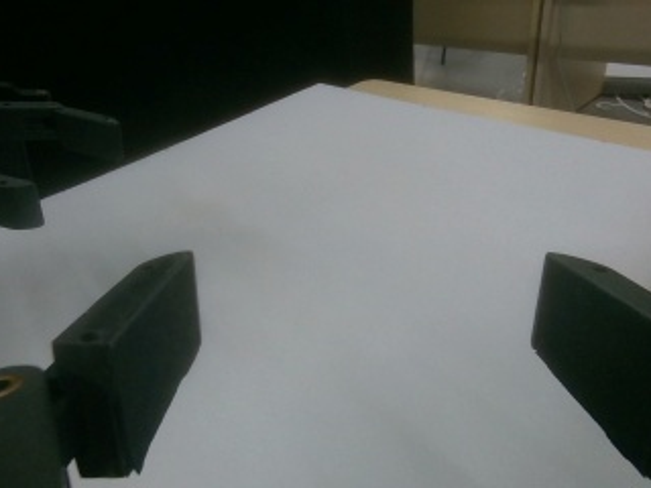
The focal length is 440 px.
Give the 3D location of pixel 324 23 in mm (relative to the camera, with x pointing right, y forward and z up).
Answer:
(-3, 1464, 734)

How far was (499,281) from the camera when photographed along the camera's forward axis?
0.896 ft

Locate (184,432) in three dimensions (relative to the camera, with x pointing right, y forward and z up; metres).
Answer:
(-0.072, 0.225, -0.096)

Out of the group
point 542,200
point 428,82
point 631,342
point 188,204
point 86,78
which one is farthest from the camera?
point 428,82

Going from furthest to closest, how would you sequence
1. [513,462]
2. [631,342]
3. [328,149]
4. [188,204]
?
[328,149] > [188,204] > [513,462] > [631,342]

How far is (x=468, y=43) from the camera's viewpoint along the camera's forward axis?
1737 millimetres

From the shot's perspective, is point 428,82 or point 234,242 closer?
point 234,242

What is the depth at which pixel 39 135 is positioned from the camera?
0.257 m

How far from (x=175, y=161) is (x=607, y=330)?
1.590 feet

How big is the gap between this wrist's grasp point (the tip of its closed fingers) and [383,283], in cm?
18.0

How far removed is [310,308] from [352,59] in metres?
1.375

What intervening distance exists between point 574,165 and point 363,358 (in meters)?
0.252

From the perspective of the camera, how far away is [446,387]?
0.221 metres

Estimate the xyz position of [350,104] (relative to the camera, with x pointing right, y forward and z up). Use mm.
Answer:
(31, 545, 172)

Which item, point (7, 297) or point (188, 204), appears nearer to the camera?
point (7, 297)

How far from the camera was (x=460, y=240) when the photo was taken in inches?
12.18

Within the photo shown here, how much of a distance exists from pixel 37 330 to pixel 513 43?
69.64 inches

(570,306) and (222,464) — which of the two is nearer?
(570,306)

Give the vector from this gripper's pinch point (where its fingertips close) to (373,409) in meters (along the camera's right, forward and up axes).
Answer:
(0.015, 0.106, -0.076)

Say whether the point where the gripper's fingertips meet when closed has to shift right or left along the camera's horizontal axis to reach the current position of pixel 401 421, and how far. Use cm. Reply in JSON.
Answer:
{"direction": "right", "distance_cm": 2.8}

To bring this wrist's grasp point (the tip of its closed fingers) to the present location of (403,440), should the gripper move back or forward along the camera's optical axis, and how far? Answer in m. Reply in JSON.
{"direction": "forward", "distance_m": 0.091}

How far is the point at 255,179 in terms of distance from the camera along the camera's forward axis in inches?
17.00

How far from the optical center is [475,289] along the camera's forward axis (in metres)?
0.271

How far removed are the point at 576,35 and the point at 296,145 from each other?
143.1cm

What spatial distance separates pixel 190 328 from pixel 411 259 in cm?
23.2

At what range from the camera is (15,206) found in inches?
7.71

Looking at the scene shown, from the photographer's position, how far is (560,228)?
11.90 inches
